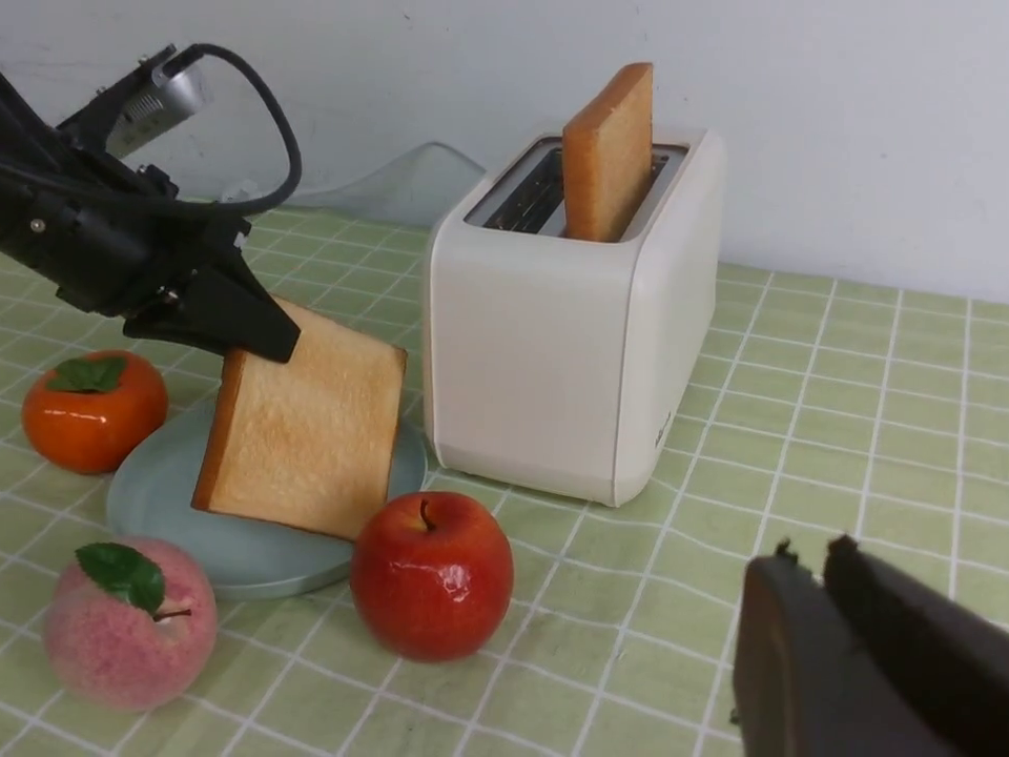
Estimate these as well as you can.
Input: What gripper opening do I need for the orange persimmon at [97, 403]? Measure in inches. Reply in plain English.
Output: The physical width of the orange persimmon at [97, 403] comes out to 3.3 inches.
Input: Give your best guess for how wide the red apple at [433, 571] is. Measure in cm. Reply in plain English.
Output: The real-world width of the red apple at [433, 571] is close to 7.6 centimeters.
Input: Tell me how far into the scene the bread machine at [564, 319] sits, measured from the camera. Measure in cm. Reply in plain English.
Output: Relative to the camera, the bread machine at [564, 319] sits at a depth of 46.1 centimeters.
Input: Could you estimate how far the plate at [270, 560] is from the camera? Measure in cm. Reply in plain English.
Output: In camera coordinates, the plate at [270, 560] has a depth of 51.9 centimeters.
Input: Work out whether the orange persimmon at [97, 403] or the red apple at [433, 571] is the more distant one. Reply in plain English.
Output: Between the orange persimmon at [97, 403] and the red apple at [433, 571], the greater distance from the camera belongs to the orange persimmon.
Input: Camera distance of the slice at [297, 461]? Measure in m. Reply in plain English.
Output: From the lens, the slice at [297, 461] is about 0.497 meters away.
